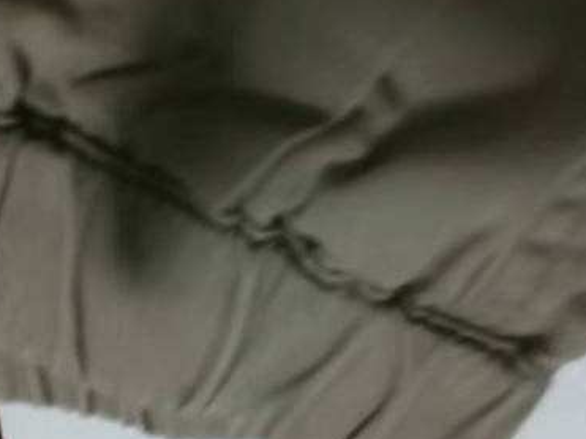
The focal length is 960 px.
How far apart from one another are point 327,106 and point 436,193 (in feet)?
0.059

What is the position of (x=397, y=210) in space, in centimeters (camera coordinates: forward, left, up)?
(12.5, -1.4, 0.1)

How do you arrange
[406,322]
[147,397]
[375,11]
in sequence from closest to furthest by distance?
[375,11]
[406,322]
[147,397]

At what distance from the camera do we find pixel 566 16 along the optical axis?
0.353 feet

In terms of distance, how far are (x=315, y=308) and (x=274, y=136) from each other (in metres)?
0.026

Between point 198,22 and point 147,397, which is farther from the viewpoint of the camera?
point 147,397

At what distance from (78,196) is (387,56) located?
5.2 centimetres

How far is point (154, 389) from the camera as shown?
0.506ft

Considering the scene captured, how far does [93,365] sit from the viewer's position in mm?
155

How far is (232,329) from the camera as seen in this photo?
14.3 centimetres

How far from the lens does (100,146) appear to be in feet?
0.455

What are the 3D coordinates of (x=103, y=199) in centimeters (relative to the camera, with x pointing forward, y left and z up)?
(14.1, 2.7, 0.3)

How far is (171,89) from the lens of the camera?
0.133 m

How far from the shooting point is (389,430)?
145 mm

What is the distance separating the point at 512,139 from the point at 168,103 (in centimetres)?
4.8

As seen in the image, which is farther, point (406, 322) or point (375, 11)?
point (406, 322)

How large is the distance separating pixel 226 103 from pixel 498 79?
37mm

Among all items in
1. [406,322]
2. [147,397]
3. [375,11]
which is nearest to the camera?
[375,11]

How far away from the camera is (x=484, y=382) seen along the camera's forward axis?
0.452 ft

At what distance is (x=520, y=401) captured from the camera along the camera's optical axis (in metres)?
0.138

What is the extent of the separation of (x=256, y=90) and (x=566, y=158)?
41 mm

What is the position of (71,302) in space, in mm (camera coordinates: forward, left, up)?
(150, 34, -13)

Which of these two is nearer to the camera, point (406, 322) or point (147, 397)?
point (406, 322)
